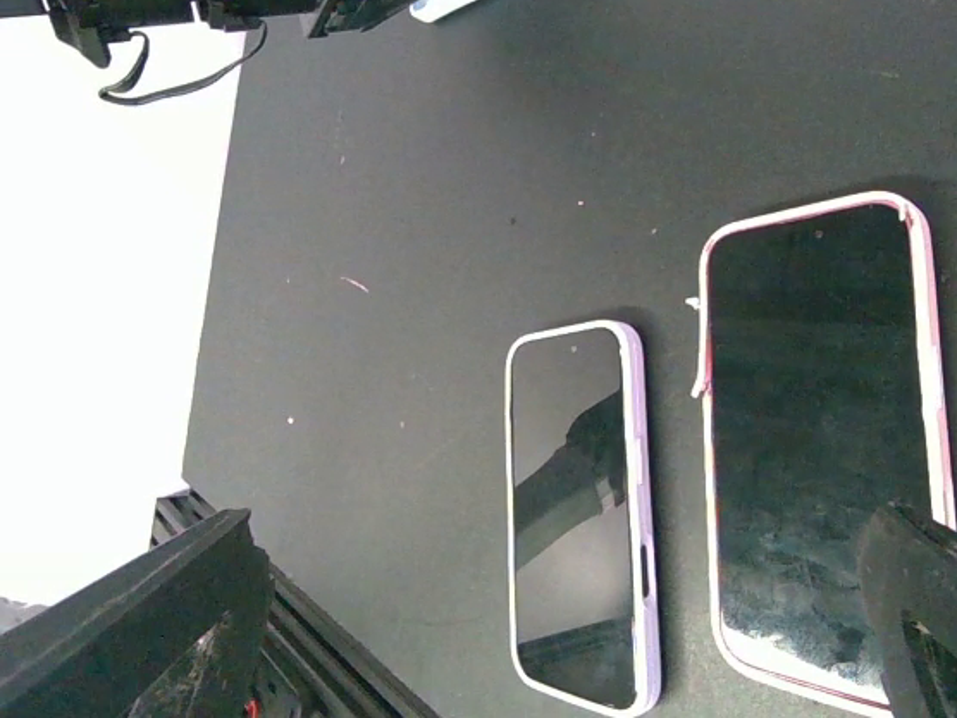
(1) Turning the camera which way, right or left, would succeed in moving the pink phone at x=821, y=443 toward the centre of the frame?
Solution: right
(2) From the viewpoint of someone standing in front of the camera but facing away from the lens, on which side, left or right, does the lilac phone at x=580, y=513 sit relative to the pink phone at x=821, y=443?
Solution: left
